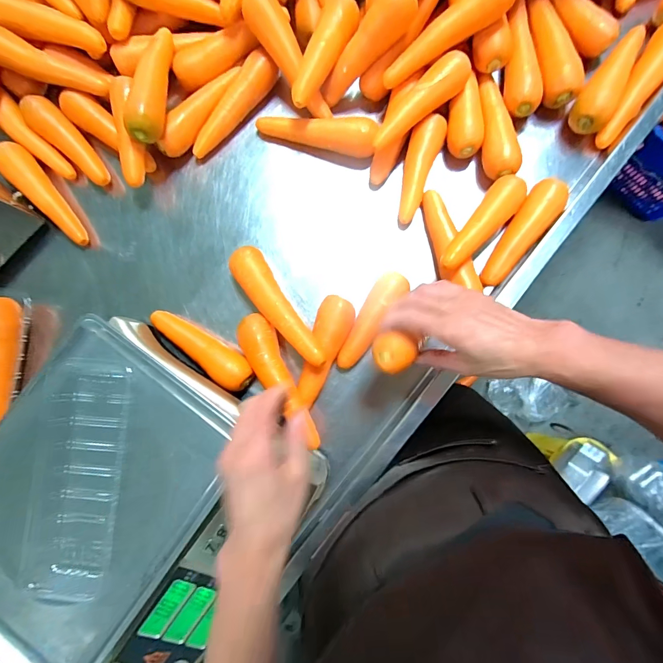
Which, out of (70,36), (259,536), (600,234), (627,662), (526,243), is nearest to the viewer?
(627,662)

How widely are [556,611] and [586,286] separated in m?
1.399

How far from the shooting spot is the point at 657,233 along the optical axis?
123.9cm

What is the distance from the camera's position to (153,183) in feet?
1.819

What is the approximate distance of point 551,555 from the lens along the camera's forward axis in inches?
7.15

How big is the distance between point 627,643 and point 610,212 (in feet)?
4.897

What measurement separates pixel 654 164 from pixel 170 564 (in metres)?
1.568

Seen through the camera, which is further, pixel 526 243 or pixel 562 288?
pixel 562 288

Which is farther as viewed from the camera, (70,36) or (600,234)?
(600,234)

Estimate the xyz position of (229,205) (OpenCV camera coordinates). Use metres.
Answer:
(-0.149, -0.186, 0.539)

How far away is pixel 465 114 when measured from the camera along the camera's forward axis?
0.489 meters

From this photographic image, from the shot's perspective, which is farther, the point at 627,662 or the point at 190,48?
the point at 190,48

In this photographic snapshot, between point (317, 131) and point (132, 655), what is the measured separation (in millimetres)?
695

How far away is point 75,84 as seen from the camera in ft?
1.737

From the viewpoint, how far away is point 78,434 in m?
0.403

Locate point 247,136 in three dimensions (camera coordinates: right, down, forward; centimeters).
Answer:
(-12.5, -29.1, 54.6)

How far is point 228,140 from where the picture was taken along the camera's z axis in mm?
549

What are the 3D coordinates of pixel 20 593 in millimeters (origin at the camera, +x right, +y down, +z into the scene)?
(-322, 271, 378)

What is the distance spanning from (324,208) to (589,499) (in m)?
0.962

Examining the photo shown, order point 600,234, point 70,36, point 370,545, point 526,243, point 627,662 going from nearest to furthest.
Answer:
point 627,662, point 370,545, point 526,243, point 70,36, point 600,234

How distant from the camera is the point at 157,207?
546 millimetres

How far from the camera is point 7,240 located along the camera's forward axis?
537 millimetres

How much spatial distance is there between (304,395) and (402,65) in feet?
1.464
